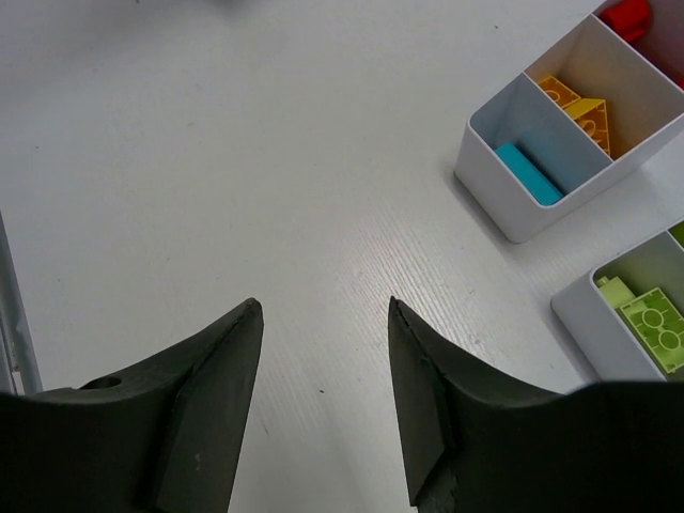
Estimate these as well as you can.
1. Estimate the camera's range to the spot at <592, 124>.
It's 0.305 m away.
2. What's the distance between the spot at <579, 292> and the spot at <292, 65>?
It's about 0.348 m.
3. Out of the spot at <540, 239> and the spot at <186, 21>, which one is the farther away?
Looks like the spot at <186, 21>.
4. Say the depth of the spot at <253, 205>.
0.386 m, roughly.
